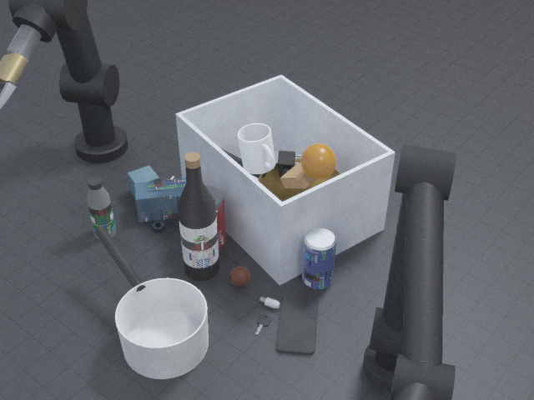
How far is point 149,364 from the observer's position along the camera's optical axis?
1261 mm

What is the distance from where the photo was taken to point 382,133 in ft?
6.240

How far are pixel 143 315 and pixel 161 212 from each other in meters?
0.303

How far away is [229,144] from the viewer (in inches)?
67.64

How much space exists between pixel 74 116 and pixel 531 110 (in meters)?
1.305

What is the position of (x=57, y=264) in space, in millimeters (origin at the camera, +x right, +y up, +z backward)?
(-456, -141, -1517)

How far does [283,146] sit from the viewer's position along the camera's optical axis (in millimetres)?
1819

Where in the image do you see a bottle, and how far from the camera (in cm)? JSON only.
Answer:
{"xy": [198, 224], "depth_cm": 137.5}

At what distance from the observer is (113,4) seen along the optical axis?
2.539 meters

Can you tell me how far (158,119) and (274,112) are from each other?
0.382 metres

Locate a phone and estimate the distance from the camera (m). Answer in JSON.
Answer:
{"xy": [298, 323], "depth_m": 1.379}

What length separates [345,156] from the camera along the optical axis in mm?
1602

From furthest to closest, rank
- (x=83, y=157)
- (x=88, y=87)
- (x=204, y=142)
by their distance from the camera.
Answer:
(x=83, y=157) > (x=88, y=87) > (x=204, y=142)

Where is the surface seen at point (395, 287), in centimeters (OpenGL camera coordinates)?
(21.5, -14.7, -116.8)

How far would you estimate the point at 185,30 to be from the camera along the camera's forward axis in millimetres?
2379

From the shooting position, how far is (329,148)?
57.71 inches

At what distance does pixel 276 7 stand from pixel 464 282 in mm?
1417

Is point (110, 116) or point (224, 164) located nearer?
point (224, 164)

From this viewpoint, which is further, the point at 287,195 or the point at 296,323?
the point at 287,195
